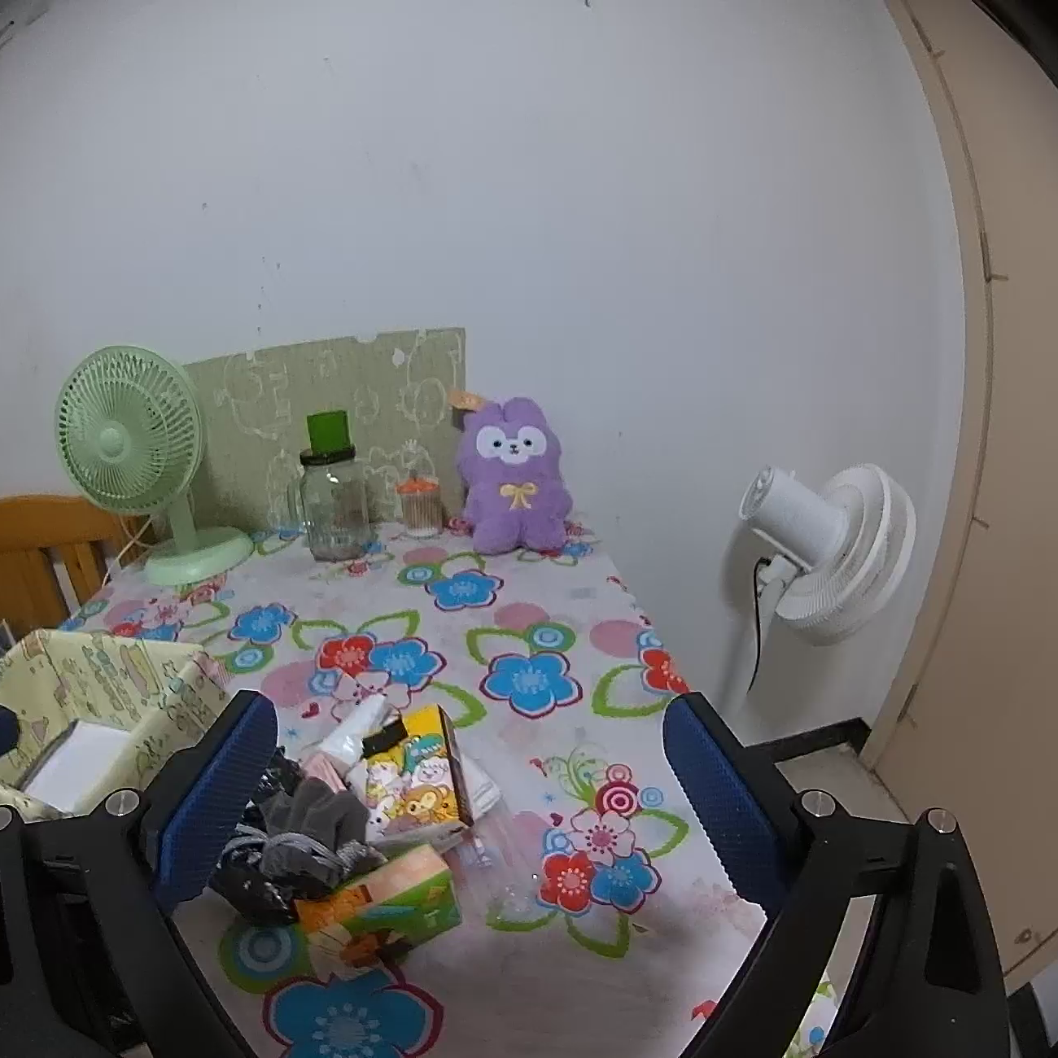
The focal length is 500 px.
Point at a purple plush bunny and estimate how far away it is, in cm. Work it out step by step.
Position in the image: (514, 481)
Endpoints: (462, 481), (561, 473)
Apparent size = √((561 − 462)² + (481 − 473)²) = 99 px
Real size ≈ 13.0 cm
Distance = focal length × real size / apparent size = 500 × 13.0 / 99 = 65.7 cm
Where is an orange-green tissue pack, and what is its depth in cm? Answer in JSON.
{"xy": [384, 904], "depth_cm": 17.5}
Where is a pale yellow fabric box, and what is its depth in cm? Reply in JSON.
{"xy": [99, 684], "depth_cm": 30.2}
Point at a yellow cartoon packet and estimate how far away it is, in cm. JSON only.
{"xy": [417, 774], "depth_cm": 23.6}
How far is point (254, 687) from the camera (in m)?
0.400
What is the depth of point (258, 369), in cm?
67.1
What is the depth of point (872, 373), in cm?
67.0
